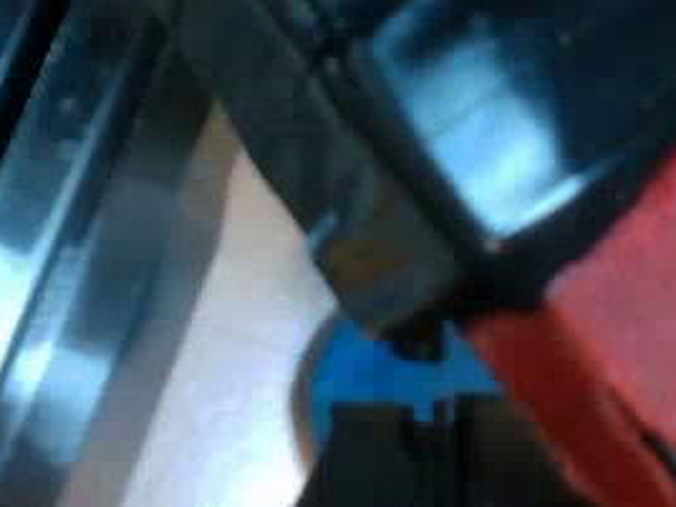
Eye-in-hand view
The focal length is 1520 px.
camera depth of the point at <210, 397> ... 0.275 m
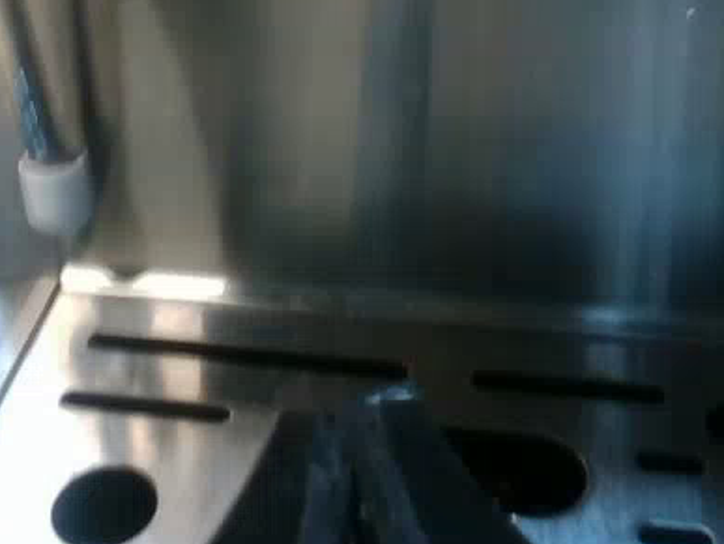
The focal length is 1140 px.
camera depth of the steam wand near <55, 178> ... 0.225 m
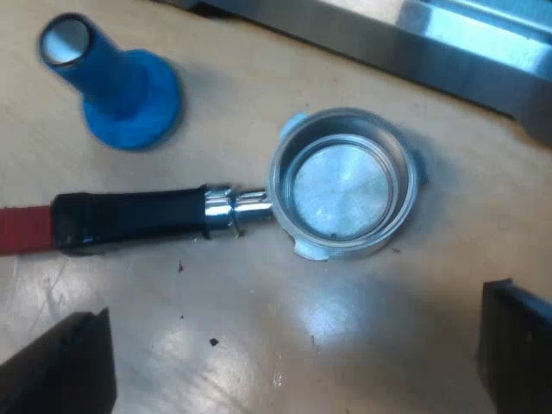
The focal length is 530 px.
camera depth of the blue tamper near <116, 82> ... 0.228 m
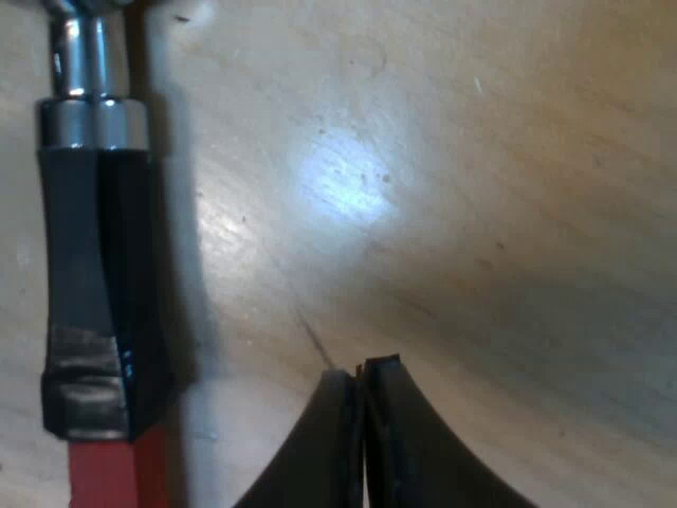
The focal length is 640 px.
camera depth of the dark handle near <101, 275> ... 0.156 m
